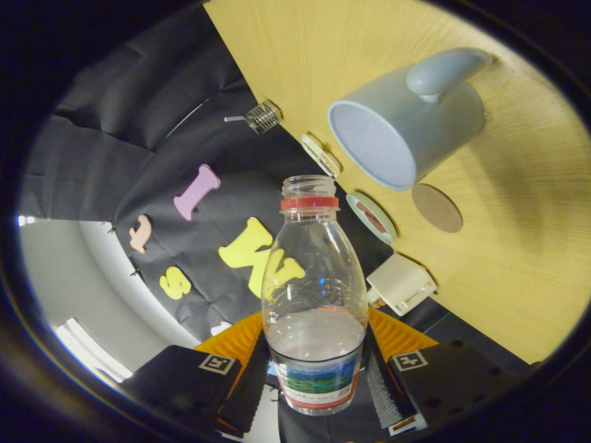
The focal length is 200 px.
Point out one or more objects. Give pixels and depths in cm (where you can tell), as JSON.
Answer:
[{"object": "rounded handle", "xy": [443, 72]}, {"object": "printed label band", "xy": [317, 381]}, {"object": "round brown coaster", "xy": [436, 208], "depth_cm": 25.0}, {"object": "pale wooden table", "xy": [530, 258]}]

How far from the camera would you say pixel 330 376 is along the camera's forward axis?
0.248ft

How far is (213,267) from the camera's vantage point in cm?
94.0

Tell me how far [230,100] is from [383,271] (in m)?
1.12

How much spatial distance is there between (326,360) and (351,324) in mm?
25

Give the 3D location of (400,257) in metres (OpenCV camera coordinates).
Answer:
(0.346, 0.136, 0.596)

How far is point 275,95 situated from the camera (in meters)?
0.44

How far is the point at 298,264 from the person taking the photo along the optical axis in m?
0.09

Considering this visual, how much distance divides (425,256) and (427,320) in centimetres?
68.7

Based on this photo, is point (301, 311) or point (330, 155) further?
point (330, 155)

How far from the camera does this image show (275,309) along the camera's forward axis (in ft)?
0.30

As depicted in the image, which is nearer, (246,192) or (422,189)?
(422,189)

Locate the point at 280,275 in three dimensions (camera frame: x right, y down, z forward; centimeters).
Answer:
(-0.8, 2.9, 9.2)

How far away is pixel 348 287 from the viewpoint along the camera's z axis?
0.293 ft

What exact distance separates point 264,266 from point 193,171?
63.7 cm

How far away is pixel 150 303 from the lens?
3.867ft

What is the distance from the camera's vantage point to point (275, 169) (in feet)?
2.68
